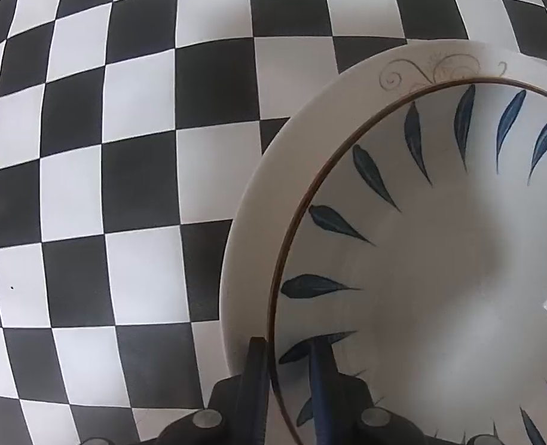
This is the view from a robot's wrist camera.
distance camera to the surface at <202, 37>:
0.157 m.
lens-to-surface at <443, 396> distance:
0.127 m.
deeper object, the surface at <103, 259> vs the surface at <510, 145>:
The surface at <103, 259>.
